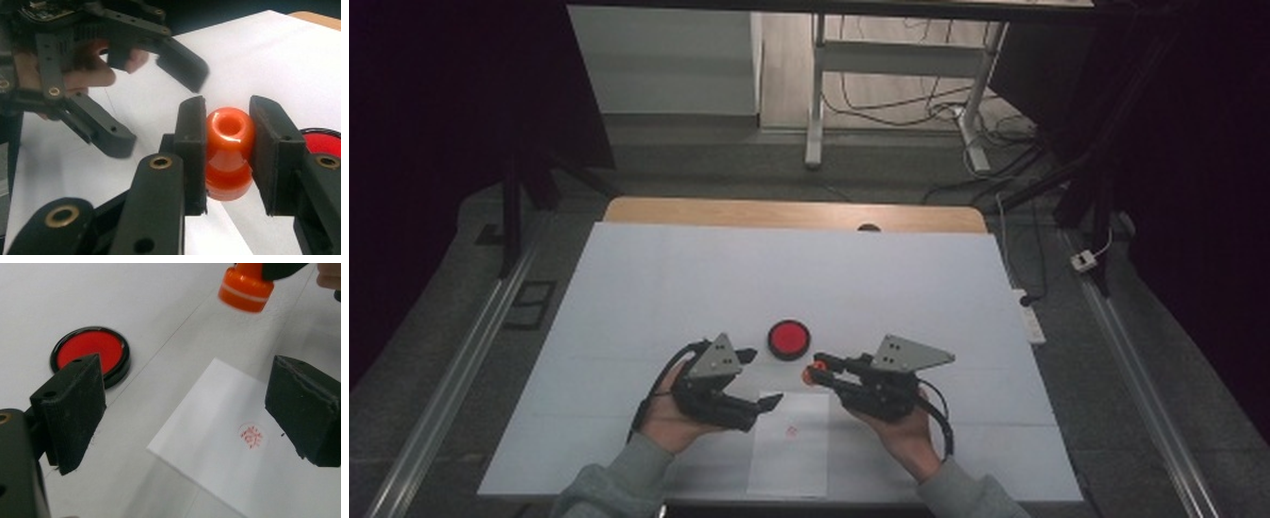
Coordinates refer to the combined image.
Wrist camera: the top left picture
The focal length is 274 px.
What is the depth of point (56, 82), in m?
0.139
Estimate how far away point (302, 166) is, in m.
0.071
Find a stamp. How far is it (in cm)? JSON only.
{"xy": [228, 145], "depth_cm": 9.1}
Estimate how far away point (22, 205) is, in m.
0.229
